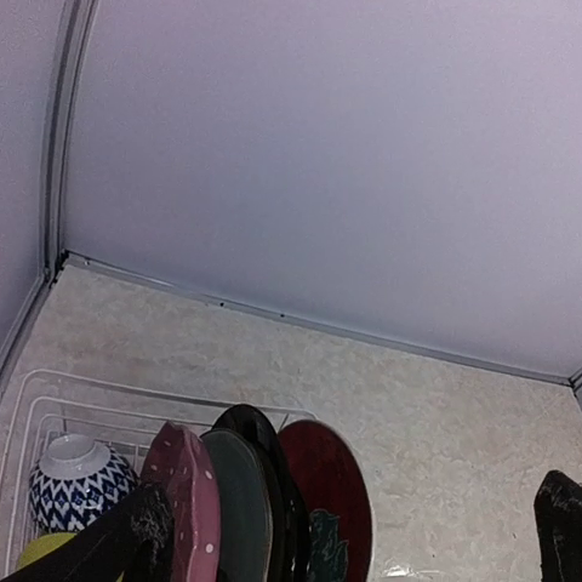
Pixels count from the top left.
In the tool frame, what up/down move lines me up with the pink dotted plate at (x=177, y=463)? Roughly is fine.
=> down: 149 mm
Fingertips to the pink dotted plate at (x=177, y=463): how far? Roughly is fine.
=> 236 mm
